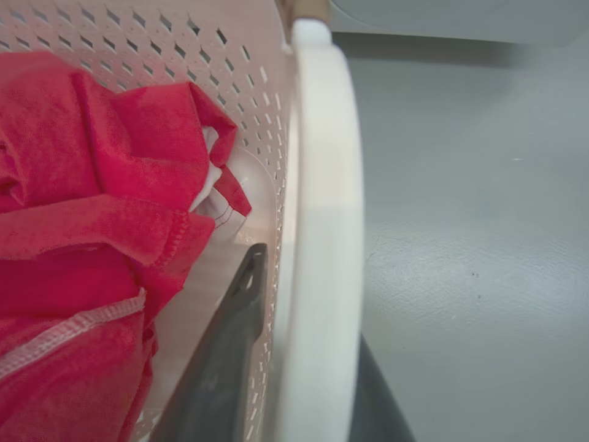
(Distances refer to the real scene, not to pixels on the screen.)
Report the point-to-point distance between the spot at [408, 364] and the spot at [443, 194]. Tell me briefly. 11.8 centimeters or so.
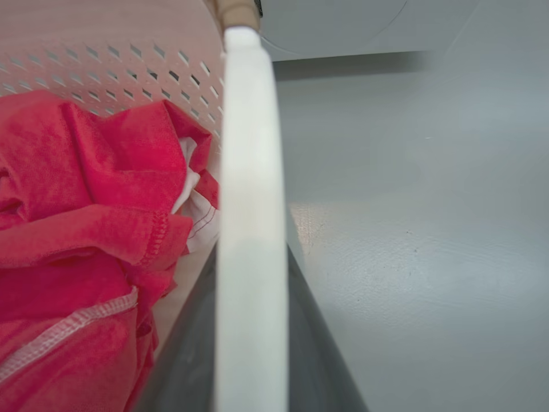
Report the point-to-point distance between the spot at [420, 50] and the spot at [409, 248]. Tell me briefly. 16.6 centimeters or so.
